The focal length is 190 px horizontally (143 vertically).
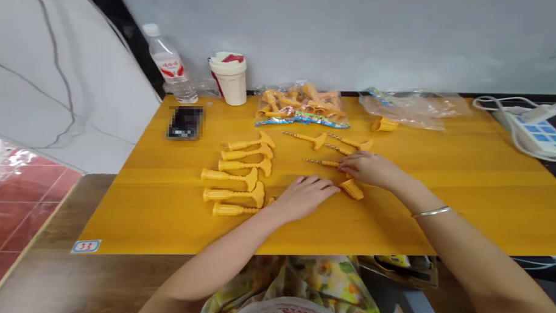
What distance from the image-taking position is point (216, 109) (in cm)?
60.1

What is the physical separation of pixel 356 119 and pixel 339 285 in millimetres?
580

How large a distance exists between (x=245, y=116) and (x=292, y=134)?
16.6cm

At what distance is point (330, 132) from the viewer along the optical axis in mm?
519

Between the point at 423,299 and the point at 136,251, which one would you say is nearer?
the point at 136,251

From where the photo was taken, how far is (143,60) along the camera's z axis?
21.10 inches

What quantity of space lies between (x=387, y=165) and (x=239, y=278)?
0.473 meters

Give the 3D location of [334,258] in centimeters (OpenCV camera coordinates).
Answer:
(14.9, 35.1, 46.9)

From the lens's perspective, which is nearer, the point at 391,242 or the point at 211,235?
the point at 211,235

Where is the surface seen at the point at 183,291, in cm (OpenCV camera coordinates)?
(-12.8, 24.2, 23.2)

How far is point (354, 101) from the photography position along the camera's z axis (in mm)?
663

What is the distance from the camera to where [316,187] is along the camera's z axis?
0.339 m

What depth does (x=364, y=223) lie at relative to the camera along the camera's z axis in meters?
0.370

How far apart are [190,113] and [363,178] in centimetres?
61.3

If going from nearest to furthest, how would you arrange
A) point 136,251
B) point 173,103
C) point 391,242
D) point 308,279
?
point 136,251 < point 391,242 < point 308,279 < point 173,103

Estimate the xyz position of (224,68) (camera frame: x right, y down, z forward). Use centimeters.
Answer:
(-12.7, -27.3, 49.3)

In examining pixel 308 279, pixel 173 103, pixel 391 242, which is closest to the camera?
pixel 391 242

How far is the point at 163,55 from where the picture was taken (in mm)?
476

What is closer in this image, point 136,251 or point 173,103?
point 136,251

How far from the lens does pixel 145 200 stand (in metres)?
0.372

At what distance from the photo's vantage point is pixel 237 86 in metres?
0.540

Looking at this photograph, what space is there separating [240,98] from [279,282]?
638 mm

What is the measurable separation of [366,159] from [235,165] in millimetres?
271
